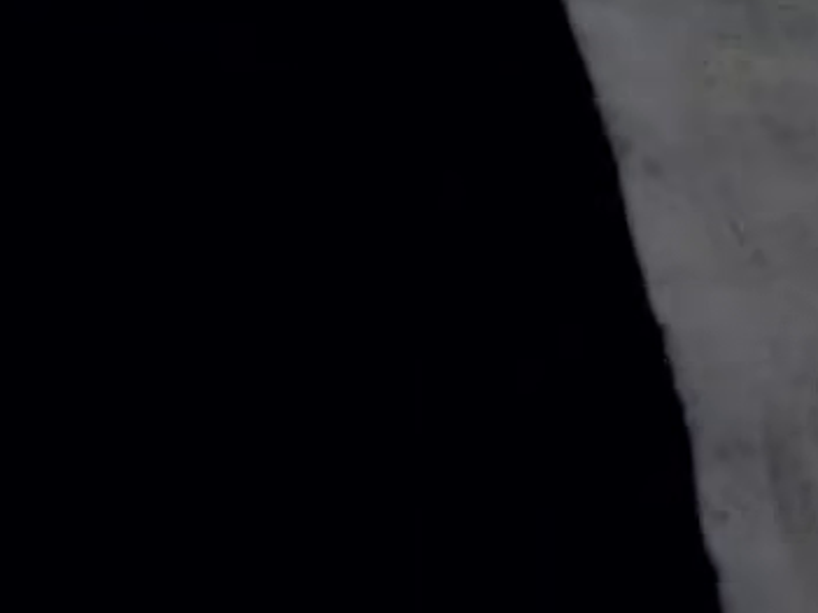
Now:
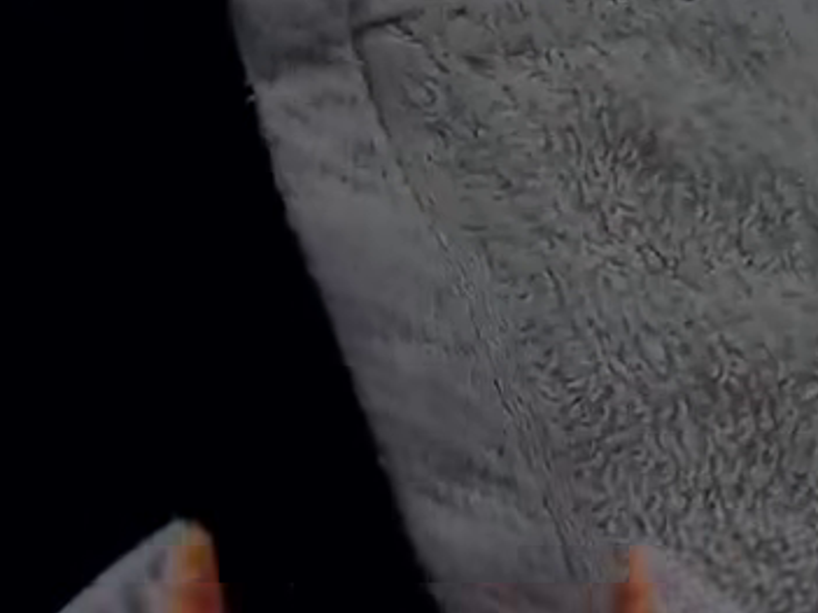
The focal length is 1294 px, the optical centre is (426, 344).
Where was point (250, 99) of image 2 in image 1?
out of view
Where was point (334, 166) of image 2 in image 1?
out of view
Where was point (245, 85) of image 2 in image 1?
out of view
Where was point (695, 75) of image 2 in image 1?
out of view
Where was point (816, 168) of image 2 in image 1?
out of view
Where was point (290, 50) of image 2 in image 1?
out of view
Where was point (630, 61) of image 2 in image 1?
out of view
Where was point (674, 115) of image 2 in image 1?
out of view
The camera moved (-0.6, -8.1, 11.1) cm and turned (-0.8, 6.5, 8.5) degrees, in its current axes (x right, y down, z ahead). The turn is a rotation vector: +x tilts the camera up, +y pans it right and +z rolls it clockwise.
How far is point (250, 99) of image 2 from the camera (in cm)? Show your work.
Match in image 1: out of view, so can't triangulate
Depth by eye ~ 13.1 cm
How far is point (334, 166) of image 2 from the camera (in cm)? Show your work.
Match in image 1: out of view, so can't triangulate
Depth by eye ~ 12.9 cm
